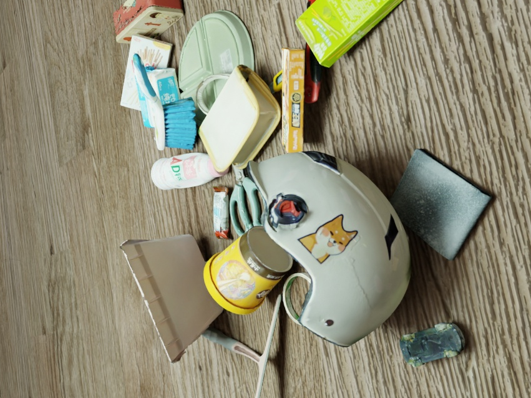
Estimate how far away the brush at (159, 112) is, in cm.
103.1
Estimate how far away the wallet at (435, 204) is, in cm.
72.9
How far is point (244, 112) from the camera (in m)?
0.968
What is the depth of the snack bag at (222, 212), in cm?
108.7
